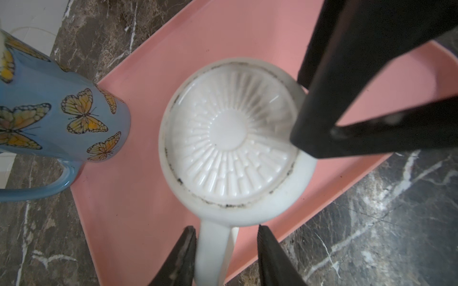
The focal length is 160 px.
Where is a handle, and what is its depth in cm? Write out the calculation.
Position in the image: (212, 247)
Edges: (196, 251), (230, 259)
Apparent span = sqrt((230 - 196)^2 + (259 - 251)^2) = 35 px
Actual span ≈ 1.9 cm
Distance from the camera = focal length * actual span / apparent span = 160 * 1.9 / 35 = 8.7 cm
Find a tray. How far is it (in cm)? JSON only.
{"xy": [148, 62], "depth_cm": 22.0}
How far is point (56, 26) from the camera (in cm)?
31.6
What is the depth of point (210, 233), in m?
0.082
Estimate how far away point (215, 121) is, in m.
0.088
